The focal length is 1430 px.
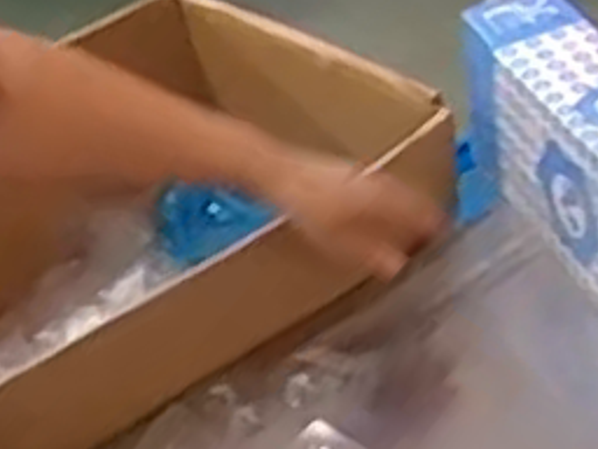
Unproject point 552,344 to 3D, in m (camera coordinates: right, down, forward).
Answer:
(0.230, 0.109, 1.288)

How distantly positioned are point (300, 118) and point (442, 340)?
1.201 ft

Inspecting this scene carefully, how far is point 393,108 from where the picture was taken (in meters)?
1.419

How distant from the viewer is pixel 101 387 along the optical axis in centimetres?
112.5

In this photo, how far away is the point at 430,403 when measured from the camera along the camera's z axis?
1.257m

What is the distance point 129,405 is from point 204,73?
58.7 cm

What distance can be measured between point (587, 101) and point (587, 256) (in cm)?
13.5

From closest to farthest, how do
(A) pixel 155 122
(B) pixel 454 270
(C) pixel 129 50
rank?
(A) pixel 155 122, (B) pixel 454 270, (C) pixel 129 50

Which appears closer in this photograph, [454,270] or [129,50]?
[454,270]

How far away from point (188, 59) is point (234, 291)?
0.573m

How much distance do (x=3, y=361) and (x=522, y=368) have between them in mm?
554

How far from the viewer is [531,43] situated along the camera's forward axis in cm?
130.9

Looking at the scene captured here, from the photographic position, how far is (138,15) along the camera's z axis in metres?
1.619

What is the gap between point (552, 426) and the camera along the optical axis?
1.287m

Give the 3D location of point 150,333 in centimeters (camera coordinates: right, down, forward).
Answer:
(-11.3, 8.3, 111.3)

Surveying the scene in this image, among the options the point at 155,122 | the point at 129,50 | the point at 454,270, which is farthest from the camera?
the point at 129,50

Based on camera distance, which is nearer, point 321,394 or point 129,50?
point 321,394

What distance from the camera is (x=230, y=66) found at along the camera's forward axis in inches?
63.12

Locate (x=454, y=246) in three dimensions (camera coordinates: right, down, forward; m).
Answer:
(0.140, 0.020, 1.282)

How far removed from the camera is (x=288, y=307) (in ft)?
3.779

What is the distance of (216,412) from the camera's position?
1.157m

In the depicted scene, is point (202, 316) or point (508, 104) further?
point (508, 104)

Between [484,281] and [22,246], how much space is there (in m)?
0.554
